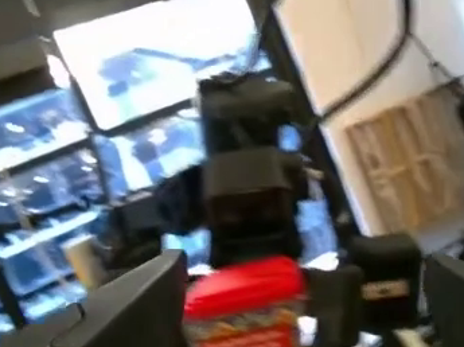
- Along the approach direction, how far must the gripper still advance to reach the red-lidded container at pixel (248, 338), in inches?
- 1.2 in
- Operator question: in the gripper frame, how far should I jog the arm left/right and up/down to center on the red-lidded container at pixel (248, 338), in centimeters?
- left: 1.6 cm and down: 4.6 cm
